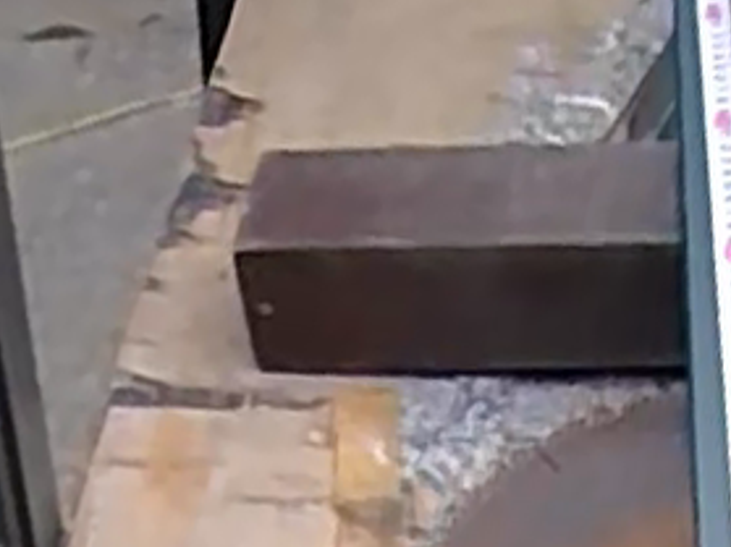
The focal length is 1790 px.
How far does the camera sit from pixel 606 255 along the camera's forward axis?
0.830 meters

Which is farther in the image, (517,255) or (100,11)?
(100,11)

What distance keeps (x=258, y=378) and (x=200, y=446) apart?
0.056 m

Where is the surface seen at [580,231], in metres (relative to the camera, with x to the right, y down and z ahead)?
(0.100, -0.019, 0.831)

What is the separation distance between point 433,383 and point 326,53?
1.055 ft

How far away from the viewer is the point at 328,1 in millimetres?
1177

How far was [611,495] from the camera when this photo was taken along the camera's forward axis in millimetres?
826

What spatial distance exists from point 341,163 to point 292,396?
4.61 inches

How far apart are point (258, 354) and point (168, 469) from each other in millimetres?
81

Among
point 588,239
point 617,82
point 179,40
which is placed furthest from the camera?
point 179,40

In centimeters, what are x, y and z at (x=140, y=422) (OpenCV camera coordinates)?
(-10.7, 7.1, 87.3)

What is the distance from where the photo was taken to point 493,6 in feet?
3.820

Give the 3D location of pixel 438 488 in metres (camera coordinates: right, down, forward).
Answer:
(0.034, 0.099, 0.833)

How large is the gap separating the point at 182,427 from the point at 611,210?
9.01 inches

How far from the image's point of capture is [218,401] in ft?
2.909

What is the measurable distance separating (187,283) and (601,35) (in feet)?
1.061

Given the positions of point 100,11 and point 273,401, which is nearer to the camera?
point 273,401

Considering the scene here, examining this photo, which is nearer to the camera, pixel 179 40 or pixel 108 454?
pixel 108 454

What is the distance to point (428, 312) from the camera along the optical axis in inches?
34.09

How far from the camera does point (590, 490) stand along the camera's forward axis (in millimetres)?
832

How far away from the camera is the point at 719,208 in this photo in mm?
790

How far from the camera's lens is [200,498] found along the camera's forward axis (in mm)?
836

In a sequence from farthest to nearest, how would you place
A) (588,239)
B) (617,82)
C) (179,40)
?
(179,40)
(617,82)
(588,239)
